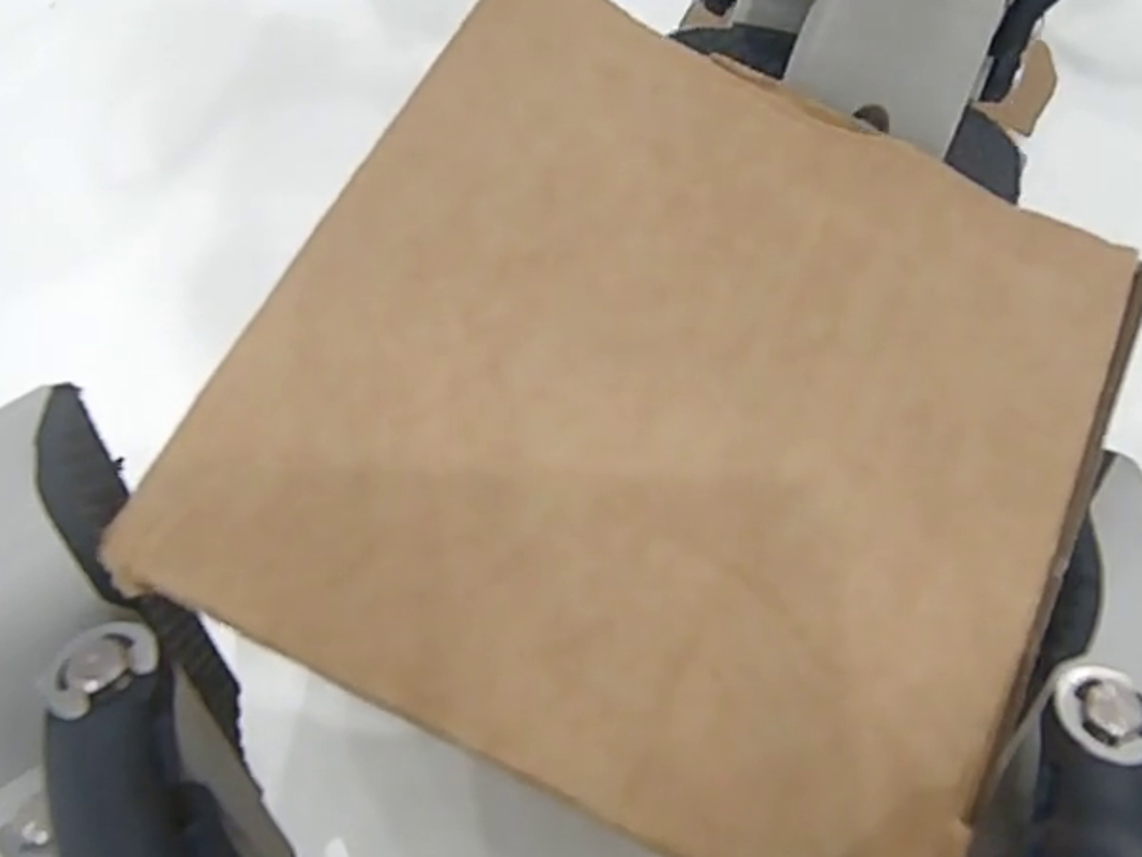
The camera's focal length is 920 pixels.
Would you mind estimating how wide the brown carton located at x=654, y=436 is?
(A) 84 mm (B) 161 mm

A

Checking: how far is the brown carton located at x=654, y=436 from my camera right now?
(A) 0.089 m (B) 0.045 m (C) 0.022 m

A

